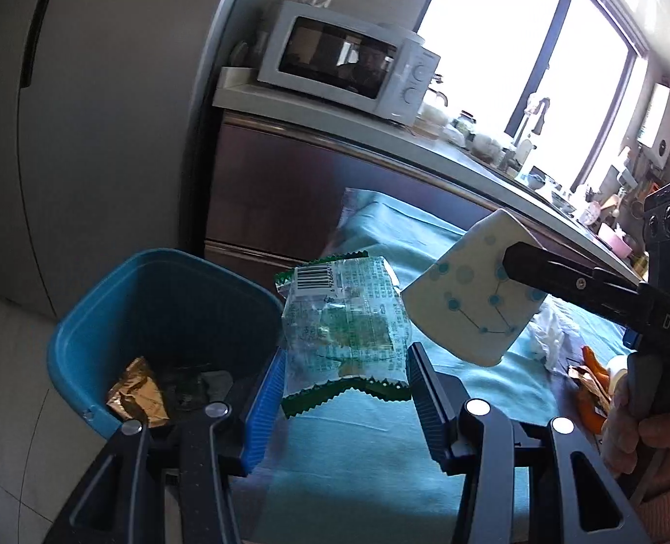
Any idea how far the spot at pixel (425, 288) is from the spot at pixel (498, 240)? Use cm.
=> 5.1 centimeters
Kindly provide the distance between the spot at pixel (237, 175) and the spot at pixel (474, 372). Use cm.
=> 57.5 centimeters
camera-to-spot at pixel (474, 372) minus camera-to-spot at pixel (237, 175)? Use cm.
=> -38.3 centimeters
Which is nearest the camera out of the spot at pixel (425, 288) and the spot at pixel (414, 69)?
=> the spot at pixel (425, 288)
